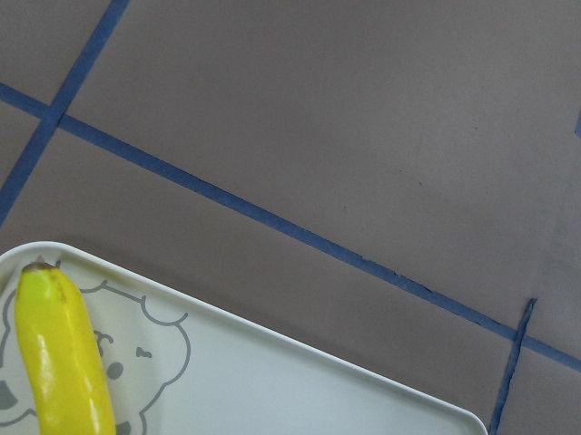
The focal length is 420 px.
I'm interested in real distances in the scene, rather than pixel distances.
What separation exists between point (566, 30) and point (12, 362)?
0.538 meters

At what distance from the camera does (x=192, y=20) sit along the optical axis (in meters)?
0.297

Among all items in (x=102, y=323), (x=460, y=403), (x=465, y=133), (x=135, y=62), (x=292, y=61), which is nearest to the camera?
(x=102, y=323)

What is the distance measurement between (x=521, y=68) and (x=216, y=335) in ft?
1.175

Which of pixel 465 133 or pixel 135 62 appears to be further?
pixel 465 133

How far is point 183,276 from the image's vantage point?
0.281 metres

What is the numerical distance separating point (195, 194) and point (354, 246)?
124 millimetres

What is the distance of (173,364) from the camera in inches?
10.75

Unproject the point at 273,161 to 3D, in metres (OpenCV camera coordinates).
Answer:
(-0.013, -0.042, 0.307)

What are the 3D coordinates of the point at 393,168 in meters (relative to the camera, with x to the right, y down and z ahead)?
(0.082, -0.042, 0.338)

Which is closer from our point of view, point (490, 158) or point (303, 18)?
point (303, 18)

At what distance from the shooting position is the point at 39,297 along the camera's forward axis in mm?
229

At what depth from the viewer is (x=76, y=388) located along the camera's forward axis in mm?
230

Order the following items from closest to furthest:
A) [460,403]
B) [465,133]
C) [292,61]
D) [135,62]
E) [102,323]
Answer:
[102,323] < [135,62] < [292,61] < [460,403] < [465,133]

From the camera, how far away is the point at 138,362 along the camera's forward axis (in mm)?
267

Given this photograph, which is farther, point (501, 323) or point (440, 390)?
point (501, 323)

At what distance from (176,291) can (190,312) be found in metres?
0.018

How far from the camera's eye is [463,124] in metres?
0.363

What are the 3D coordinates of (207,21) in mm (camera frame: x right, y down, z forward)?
(-59, -141, 300)

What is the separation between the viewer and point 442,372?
0.338 m

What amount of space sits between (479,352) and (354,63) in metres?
0.258

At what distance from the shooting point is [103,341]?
0.262 metres

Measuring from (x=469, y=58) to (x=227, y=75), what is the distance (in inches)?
8.58
